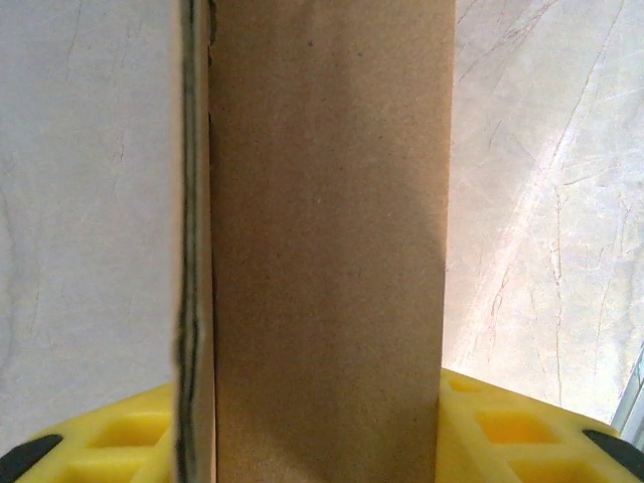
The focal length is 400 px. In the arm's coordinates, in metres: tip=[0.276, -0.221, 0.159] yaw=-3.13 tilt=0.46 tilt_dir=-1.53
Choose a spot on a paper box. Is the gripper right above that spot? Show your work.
Paper box: pixel (312, 216)
Where the gripper would land: (319, 392)
Gap right in the image: about -0.001 m
Gap up in the image: about 0.039 m
Image right, in the arm's axes = (cos(yaw), sin(yaw)) = (cos(-3.13), sin(-3.13)) = (-1.000, -0.012)
Image up, in the arm's axes = (-sin(yaw), cos(yaw)) = (0.012, -1.000)
Move = gap right * image right + gap up * image up = -0.001 * (-1.000, -0.012) + 0.039 * (0.012, -1.000) = (0.001, -0.039) m
New position = tip + move = (0.276, -0.221) + (0.001, -0.039) = (0.277, -0.260) m
Length of the move = sqrt(0.001^2 + (-0.039)^2) = 0.039 m
Lined up (within 0.02 m)? 0.039 >= 0.02, so no
